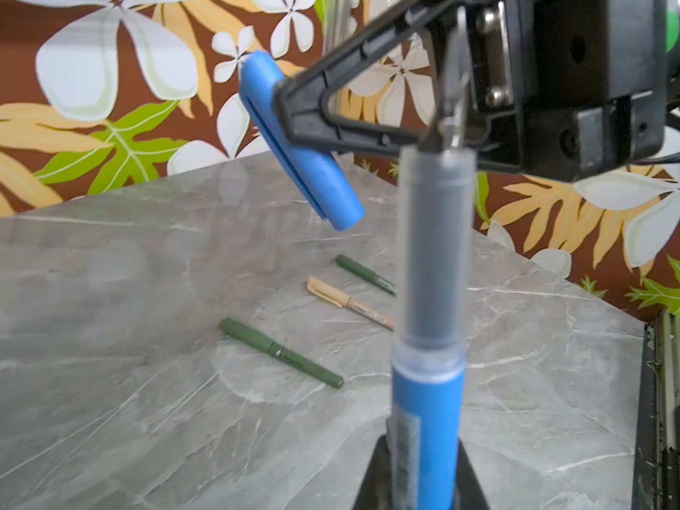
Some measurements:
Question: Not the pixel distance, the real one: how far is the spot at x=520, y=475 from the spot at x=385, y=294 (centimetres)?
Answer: 24 centimetres

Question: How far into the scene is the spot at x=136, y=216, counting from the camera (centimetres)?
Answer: 56 centimetres

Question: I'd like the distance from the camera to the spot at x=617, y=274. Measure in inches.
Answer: 23 inches

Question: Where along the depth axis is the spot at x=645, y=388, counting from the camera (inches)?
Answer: 17 inches

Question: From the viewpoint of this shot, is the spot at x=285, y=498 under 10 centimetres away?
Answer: no

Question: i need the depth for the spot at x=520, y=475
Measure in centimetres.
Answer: 33 centimetres

